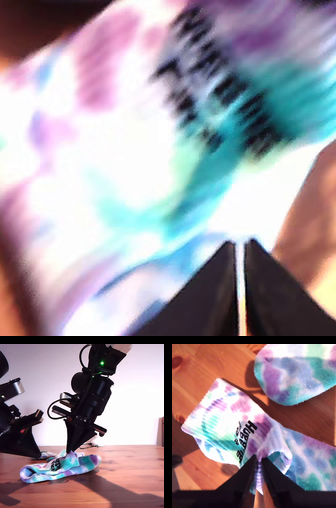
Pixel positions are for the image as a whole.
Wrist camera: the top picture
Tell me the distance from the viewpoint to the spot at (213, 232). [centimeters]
17.7cm

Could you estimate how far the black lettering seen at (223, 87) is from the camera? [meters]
0.181m

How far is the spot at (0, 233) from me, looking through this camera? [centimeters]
18.5cm

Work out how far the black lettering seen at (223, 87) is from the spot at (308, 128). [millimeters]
29mm

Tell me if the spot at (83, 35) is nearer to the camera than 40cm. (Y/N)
Y

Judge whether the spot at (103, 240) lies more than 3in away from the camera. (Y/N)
Y

